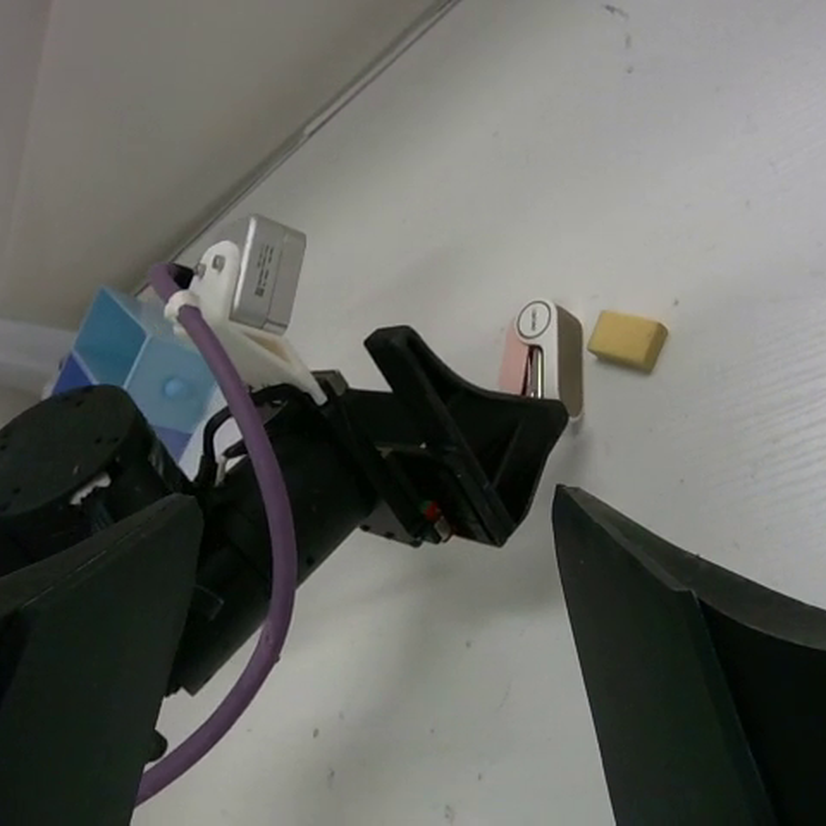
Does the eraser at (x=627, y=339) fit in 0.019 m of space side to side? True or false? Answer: False.
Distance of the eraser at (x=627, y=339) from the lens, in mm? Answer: Approximately 327 mm.
